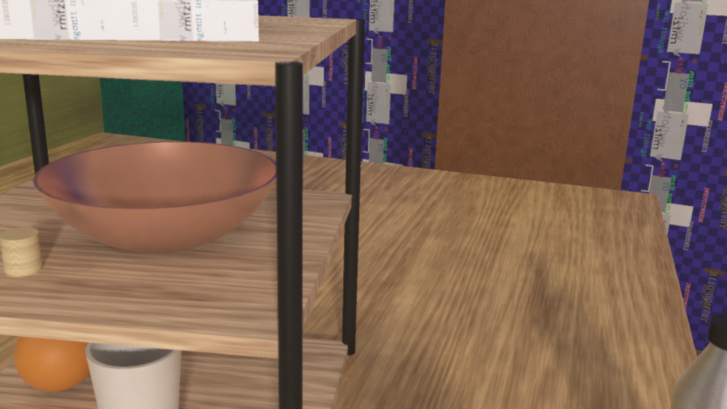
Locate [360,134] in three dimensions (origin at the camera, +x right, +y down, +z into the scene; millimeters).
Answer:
(-3, -66, 679)

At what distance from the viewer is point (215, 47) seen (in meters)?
0.428

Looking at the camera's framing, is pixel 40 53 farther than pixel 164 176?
No

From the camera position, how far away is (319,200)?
2.216 ft

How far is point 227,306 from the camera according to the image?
469 millimetres

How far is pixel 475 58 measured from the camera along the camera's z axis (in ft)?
4.727

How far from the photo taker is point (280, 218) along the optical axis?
39.7 cm

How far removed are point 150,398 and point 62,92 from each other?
3.783 ft

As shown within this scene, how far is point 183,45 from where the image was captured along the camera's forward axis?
1.415 feet

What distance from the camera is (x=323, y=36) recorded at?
50.1cm

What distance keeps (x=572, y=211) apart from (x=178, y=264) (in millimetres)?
835

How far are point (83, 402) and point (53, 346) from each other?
59 millimetres

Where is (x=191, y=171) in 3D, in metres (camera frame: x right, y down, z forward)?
(-0.155, -0.030, 0.651)

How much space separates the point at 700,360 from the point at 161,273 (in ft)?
1.217

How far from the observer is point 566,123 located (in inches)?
56.14

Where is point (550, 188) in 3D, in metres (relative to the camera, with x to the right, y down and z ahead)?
(0.344, -0.029, 1.327)

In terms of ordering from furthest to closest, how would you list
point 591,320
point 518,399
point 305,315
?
1. point 591,320
2. point 518,399
3. point 305,315

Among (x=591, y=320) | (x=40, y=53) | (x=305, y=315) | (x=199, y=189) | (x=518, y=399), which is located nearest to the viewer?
(x=40, y=53)

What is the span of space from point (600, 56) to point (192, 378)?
102.2 cm

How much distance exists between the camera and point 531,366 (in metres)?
0.742

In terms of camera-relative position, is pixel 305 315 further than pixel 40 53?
Yes

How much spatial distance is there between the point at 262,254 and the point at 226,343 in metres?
0.126
